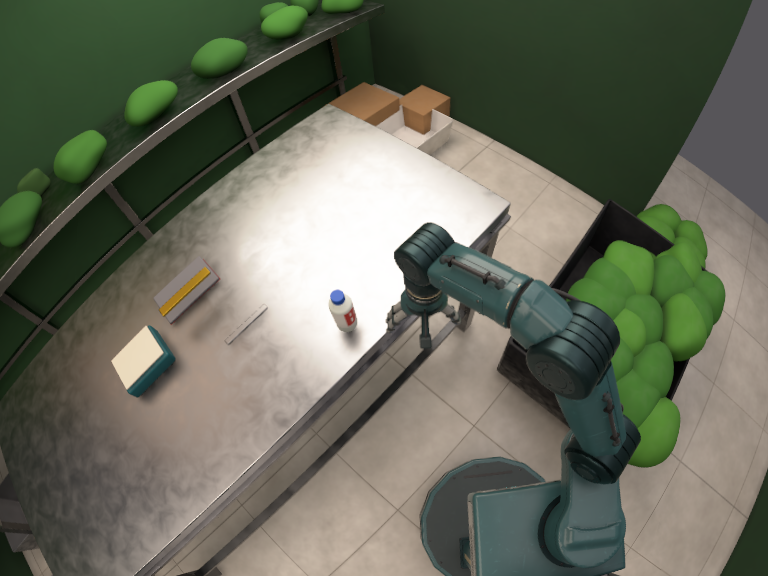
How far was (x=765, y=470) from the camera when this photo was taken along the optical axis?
4.199 feet

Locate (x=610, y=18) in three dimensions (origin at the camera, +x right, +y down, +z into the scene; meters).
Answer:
(1.064, -1.267, 1.325)

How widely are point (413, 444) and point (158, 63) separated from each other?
226.9 centimetres

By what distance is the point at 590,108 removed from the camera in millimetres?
1791

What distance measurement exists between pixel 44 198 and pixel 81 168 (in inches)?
13.45

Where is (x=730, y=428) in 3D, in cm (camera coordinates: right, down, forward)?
(187.6, 76.1, 144.5)

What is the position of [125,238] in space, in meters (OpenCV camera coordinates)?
(-1.543, -0.296, 1.986)

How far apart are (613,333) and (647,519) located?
1702mm

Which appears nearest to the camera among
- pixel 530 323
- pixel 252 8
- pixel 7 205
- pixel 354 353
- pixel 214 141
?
pixel 530 323

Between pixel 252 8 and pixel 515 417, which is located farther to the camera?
pixel 252 8

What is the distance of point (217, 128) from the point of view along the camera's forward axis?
2148mm

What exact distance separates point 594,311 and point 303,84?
261.4 cm

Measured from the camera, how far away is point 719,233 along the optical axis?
2.035 metres

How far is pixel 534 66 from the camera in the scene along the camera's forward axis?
1.855 m

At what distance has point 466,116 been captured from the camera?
2.535m

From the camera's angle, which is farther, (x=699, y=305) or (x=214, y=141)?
(x=214, y=141)

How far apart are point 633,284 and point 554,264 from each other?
72.0cm

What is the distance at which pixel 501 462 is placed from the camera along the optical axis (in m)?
1.337

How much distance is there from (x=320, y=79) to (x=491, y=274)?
2607mm

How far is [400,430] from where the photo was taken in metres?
1.659

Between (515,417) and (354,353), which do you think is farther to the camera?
(515,417)

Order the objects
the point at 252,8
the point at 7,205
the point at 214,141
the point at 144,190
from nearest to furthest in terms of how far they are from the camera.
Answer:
the point at 7,205 < the point at 252,8 < the point at 144,190 < the point at 214,141

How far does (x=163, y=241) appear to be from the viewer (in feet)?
3.886
